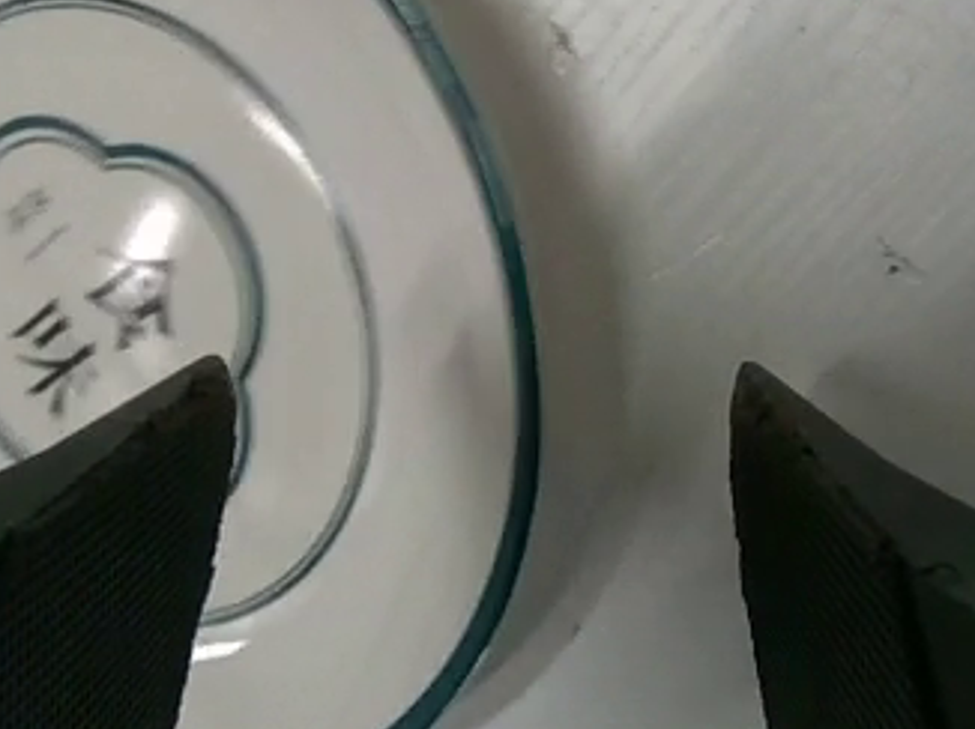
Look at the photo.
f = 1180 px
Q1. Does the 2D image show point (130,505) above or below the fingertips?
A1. below

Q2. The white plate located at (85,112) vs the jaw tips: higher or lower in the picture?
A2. higher

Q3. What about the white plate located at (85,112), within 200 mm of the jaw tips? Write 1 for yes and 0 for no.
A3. 1

